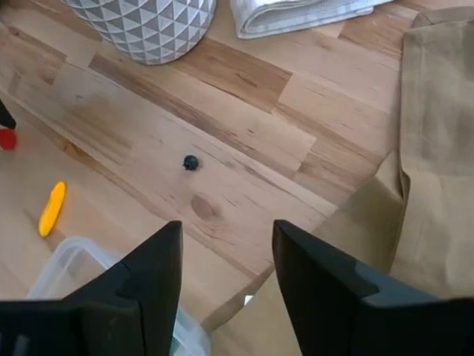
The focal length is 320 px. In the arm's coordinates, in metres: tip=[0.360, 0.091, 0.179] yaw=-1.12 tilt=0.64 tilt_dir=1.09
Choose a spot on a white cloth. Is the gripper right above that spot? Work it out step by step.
White cloth: at (267, 18)
Spot straight below the gripper: (302, 228)
Error right in the image ≈ -0.022 m
Error up in the image ≈ 0.196 m
Image right, in the arm's axes = (cos(yaw), sin(yaw)) = (cos(-1.12), sin(-1.12)) = (0.436, -0.900)
Image up, in the arm's axes = (-sin(yaw), cos(yaw)) = (0.900, 0.436)
Move = error right × image right + error up × image up = -0.022 × (0.436, -0.900) + 0.196 × (0.900, 0.436) = (0.167, 0.105) m
Goal = tip + move = (0.360, 0.091) + (0.167, 0.105) = (0.527, 0.196) m
Distance to move = √(0.167² + 0.105²) = 0.197 m
Lined up (within 0.02 m)? 0.197 ≥ 0.02, so no
